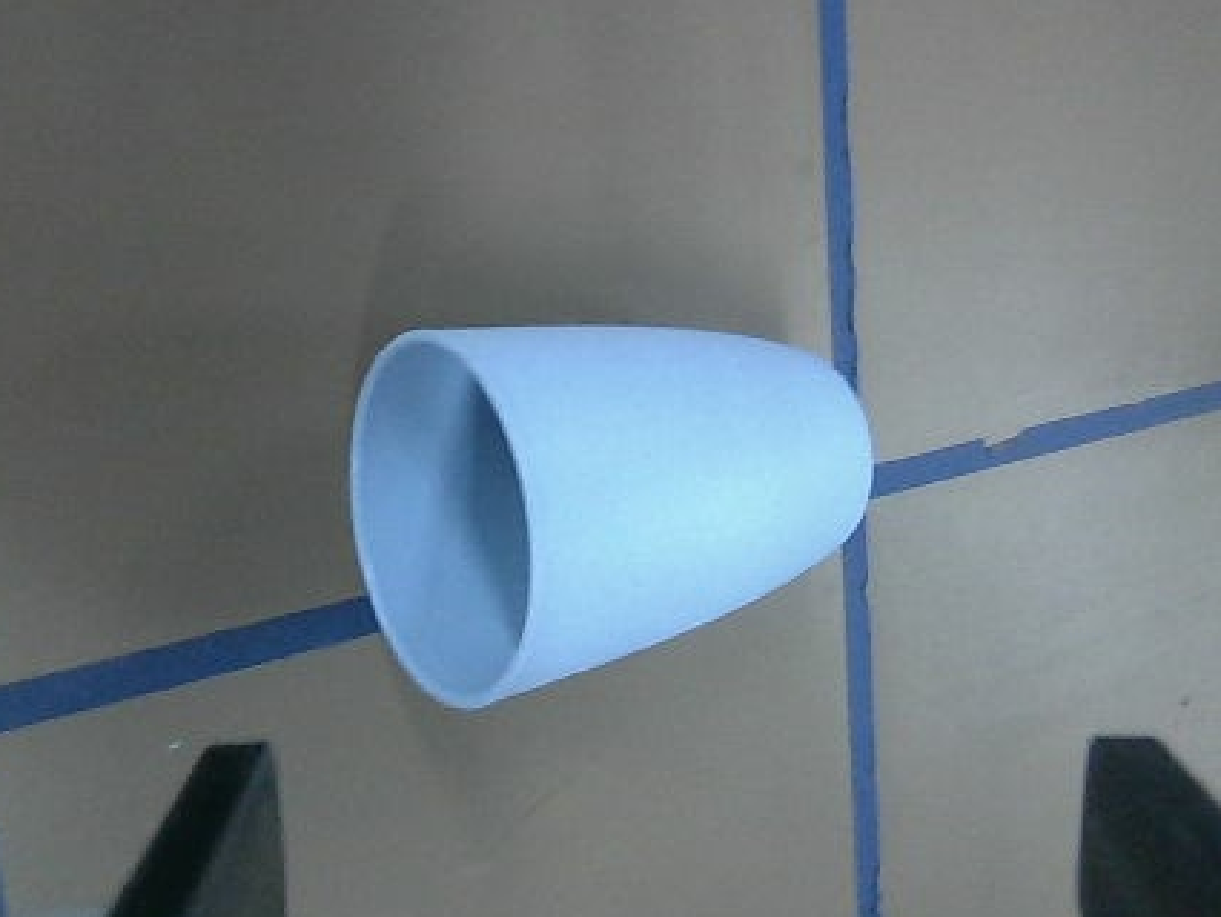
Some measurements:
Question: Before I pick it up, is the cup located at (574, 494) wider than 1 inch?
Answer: yes

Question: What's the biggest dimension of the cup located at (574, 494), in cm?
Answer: 11.6

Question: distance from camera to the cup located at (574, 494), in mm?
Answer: 255

